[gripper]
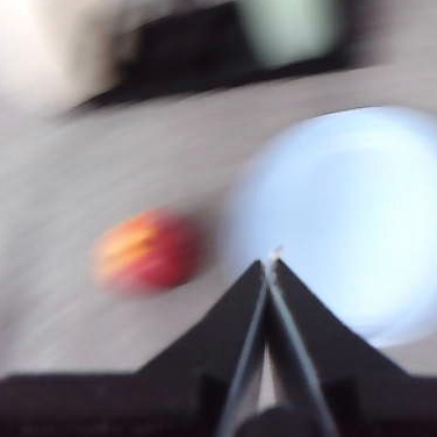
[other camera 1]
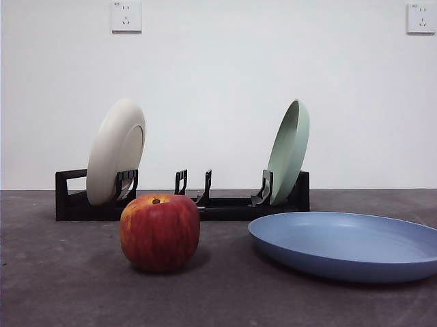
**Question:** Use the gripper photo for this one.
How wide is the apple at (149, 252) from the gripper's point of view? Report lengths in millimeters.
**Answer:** The true width of the apple at (149, 252) is 70 millimeters.

